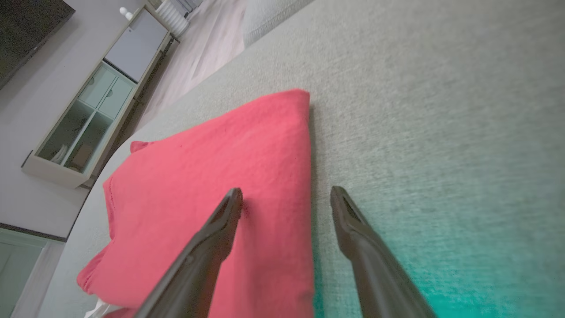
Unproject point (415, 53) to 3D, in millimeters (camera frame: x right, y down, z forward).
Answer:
(72, -67, 116)

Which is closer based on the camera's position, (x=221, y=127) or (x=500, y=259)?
(x=500, y=259)

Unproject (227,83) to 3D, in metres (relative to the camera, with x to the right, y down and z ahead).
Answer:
(-0.064, -0.108, 0.250)

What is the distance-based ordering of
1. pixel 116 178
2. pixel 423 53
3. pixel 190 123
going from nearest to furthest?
1. pixel 423 53
2. pixel 116 178
3. pixel 190 123

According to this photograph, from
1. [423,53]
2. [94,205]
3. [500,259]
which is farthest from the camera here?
[94,205]

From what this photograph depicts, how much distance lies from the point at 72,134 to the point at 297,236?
2.315 meters

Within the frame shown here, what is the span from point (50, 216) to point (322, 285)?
2390 millimetres

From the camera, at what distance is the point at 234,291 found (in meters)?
0.098

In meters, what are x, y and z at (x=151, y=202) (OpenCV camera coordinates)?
(-0.096, 0.019, 0.157)

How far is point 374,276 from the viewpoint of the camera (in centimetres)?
6.5

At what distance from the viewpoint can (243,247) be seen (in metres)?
0.104

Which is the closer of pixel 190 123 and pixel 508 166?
pixel 508 166

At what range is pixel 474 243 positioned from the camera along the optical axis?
0.239ft

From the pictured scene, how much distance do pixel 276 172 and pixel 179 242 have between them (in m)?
0.071

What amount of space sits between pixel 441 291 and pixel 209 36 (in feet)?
7.638

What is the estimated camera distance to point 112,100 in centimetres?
181.6

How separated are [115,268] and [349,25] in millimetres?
247

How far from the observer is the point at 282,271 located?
0.092 meters

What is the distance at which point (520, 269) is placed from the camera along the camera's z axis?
64 millimetres

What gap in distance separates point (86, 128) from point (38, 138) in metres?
0.344

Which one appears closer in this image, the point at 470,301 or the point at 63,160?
the point at 470,301

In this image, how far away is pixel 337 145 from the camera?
119mm

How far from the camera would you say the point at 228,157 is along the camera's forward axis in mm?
133
